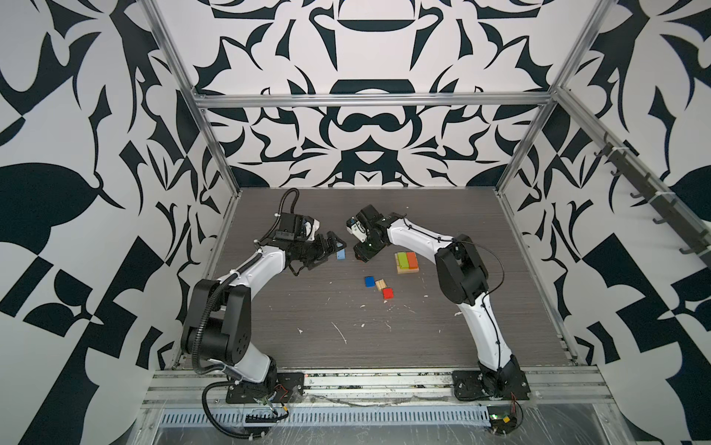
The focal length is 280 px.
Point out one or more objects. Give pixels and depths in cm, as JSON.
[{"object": "lime green wood block", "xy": [402, 256], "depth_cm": 99.2}, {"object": "small natural wood cube", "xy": [381, 284], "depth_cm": 93.5}, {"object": "dark blue wood cube", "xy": [370, 282], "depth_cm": 94.3}]
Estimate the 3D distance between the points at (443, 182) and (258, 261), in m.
0.940
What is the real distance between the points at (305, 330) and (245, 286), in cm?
42.7
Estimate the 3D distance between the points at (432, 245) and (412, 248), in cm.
7.8
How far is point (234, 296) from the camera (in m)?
0.461
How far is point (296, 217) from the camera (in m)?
0.748
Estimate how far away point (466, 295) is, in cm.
58.8
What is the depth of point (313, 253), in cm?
80.1
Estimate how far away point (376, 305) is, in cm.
90.5
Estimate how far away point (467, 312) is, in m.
0.614
